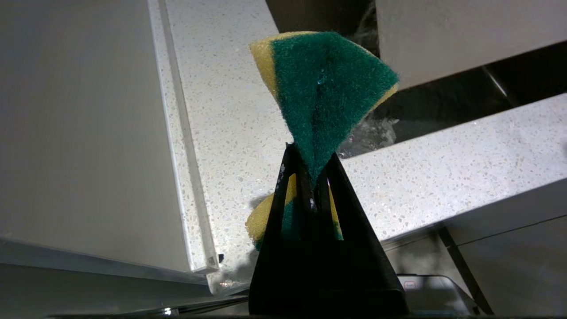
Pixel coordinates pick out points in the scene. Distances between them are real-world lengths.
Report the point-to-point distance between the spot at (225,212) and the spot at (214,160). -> about 64 mm
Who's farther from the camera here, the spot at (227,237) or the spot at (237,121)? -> the spot at (237,121)
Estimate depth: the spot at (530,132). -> about 336 mm
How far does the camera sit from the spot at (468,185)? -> about 314 mm
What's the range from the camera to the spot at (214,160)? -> about 332 mm
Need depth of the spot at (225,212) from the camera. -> about 306 mm
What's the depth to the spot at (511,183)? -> about 312 mm
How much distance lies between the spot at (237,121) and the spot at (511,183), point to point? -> about 318 mm
